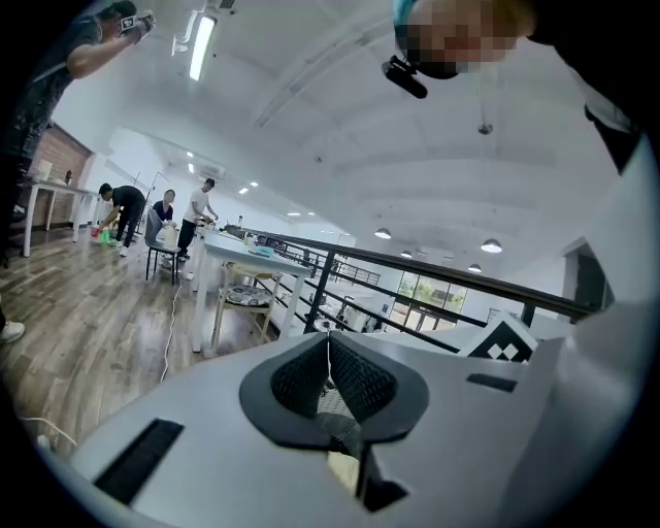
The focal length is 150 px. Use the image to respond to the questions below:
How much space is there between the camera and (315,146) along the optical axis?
343.1 centimetres

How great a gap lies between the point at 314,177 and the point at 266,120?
1.93 meters

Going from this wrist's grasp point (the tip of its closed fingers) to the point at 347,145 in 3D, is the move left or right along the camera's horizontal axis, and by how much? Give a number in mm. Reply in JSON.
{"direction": "right", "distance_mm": 434}

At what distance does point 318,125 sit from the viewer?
106.26 inches

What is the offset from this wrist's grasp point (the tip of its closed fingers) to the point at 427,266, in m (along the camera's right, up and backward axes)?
(0.565, 0.001, -0.698)

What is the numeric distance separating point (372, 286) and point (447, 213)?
498.6 centimetres

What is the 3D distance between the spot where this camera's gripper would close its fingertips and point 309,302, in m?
1.33

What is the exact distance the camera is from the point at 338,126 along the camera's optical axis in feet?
8.63

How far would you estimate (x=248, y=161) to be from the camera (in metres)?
2.88

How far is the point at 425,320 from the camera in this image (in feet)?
22.25

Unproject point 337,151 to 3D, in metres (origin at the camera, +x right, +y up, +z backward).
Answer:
(0.239, 2.660, -3.431)

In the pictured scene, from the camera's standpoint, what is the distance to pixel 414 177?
3.48 meters

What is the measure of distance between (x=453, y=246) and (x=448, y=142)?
4656mm

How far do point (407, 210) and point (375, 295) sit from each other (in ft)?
14.85

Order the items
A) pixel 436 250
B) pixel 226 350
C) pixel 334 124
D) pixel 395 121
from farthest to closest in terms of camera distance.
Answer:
pixel 436 250, pixel 334 124, pixel 395 121, pixel 226 350

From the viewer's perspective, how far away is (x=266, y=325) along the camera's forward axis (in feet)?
3.48

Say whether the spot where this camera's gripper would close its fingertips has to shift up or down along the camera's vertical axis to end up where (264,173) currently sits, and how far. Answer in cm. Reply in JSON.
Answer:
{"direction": "up", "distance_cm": 200.2}

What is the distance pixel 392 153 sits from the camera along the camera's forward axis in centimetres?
297.4

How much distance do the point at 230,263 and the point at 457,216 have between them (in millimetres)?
5815

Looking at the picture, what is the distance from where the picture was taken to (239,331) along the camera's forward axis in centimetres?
122.4

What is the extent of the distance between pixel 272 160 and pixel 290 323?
142.62 inches

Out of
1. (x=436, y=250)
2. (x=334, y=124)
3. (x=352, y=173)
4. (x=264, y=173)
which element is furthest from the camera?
(x=436, y=250)

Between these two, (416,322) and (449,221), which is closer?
(449,221)

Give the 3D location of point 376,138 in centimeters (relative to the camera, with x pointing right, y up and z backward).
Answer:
(102.1, 249.4, -271.1)

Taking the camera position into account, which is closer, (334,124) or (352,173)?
(334,124)

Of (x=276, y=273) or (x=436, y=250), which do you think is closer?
(x=276, y=273)

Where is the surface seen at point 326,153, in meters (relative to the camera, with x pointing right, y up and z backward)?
(-0.045, 2.723, -3.605)
